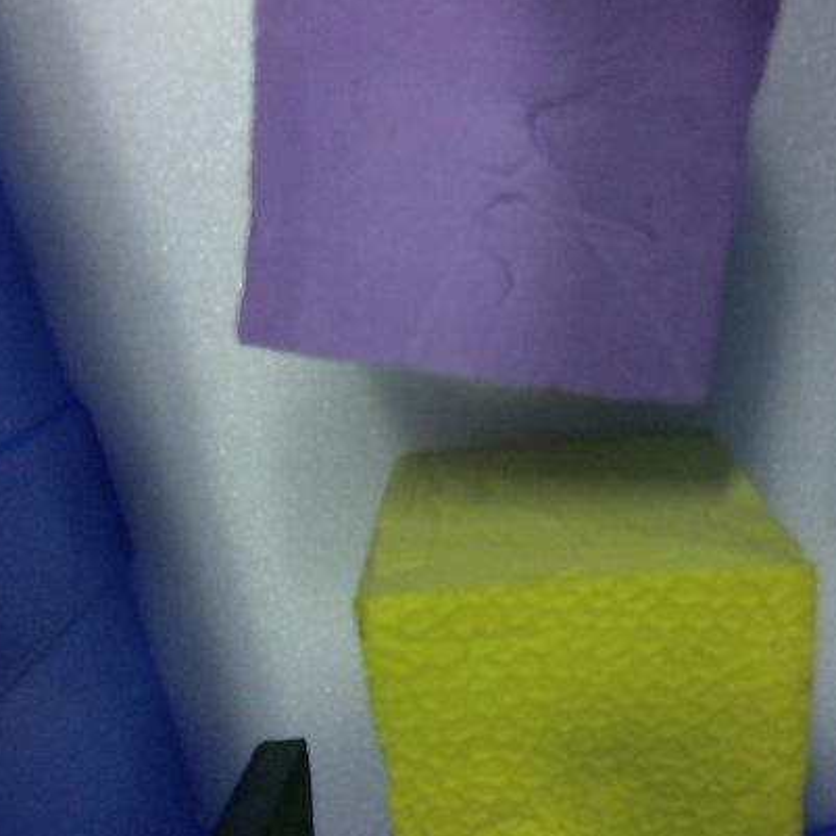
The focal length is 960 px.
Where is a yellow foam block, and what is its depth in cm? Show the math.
Pixel: (588, 709)
Opposite edges: (367, 675), (812, 675)
Span in the image = 812 - 367 = 445 px
Actual span ~ 6.4 cm
Distance from the camera = focal length * actual span / span in the image = 960 * 6.4 / 445 = 13.8 cm
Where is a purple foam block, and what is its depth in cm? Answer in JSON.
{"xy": [511, 149], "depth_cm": 11.6}
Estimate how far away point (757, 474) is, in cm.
19.7
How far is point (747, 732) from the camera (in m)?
0.141
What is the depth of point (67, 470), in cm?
18.2
